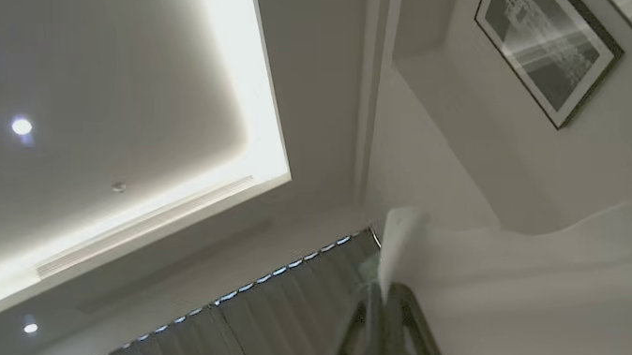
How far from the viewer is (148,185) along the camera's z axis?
9.647ft

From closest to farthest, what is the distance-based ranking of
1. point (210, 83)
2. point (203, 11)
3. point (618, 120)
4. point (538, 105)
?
1. point (618, 120)
2. point (538, 105)
3. point (203, 11)
4. point (210, 83)

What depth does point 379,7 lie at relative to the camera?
2.22 metres

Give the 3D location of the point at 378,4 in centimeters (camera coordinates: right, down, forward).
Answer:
(29.0, -77.5, 220.4)

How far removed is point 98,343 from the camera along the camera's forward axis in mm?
3523

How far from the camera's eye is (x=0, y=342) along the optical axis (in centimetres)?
321.3

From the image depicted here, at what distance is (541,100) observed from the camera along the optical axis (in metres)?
1.75

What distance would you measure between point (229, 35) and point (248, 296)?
2111 millimetres

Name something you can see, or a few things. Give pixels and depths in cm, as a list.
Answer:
- lit ceiling (16, 91): 210.9 cm

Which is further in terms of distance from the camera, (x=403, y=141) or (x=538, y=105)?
(x=403, y=141)

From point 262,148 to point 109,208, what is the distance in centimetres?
98.4

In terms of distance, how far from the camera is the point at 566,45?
1556 mm

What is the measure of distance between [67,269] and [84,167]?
2.690ft

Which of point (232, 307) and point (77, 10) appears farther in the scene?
point (232, 307)

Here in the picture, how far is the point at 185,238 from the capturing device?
3.28 meters

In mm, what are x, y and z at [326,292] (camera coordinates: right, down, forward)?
(83, 937, 3681)

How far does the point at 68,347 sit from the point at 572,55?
12.402 ft

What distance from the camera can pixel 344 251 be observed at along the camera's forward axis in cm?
385.9
